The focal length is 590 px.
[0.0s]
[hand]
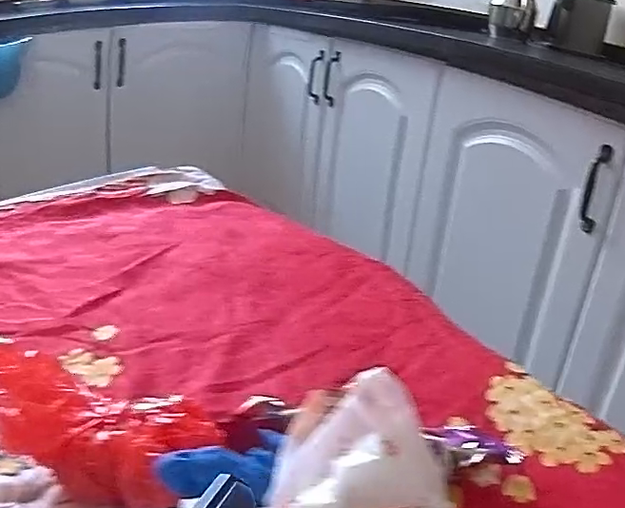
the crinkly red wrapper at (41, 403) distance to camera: 250mm
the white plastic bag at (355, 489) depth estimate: 194mm
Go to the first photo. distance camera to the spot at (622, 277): 713mm
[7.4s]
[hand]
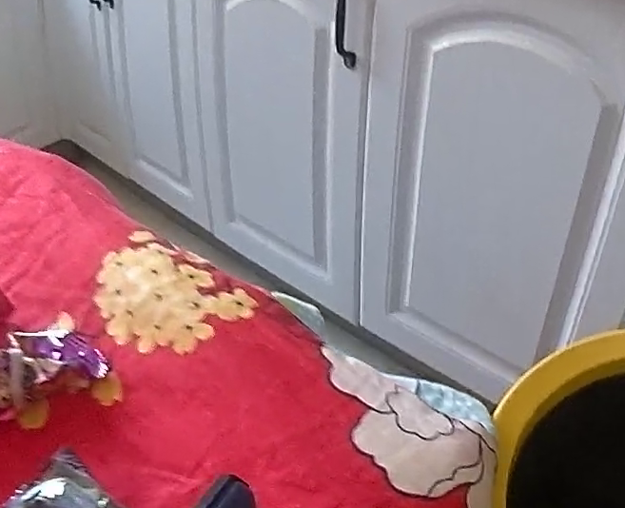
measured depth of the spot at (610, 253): 560mm
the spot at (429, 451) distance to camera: 215mm
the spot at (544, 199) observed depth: 597mm
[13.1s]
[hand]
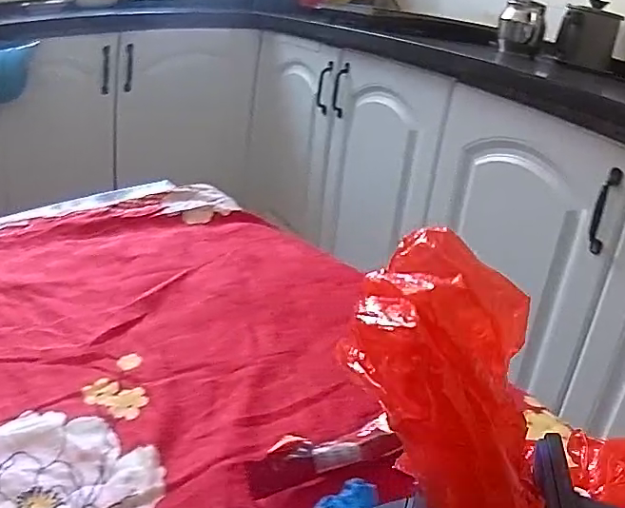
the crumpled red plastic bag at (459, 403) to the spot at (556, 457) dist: 29mm
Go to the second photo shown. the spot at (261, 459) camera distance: 211mm
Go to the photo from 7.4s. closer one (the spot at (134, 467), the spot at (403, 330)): The spot at (134, 467)
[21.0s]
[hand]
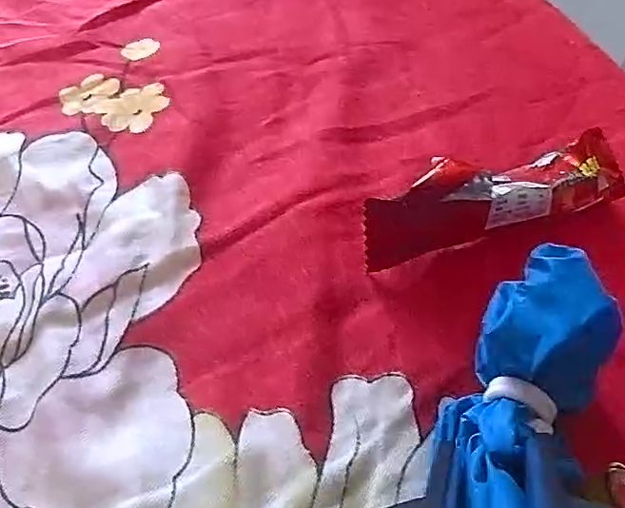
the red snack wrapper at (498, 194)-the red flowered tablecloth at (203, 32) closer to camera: The red snack wrapper
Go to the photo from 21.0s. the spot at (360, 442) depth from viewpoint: 136mm
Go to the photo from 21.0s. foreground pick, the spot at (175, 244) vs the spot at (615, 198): The spot at (175, 244)
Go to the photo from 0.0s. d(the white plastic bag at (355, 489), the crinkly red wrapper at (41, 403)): 155mm
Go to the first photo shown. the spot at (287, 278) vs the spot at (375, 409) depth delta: 249mm
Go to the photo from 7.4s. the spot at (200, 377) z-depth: 242mm
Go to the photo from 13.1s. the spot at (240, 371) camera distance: 391mm
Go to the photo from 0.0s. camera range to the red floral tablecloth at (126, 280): 453mm
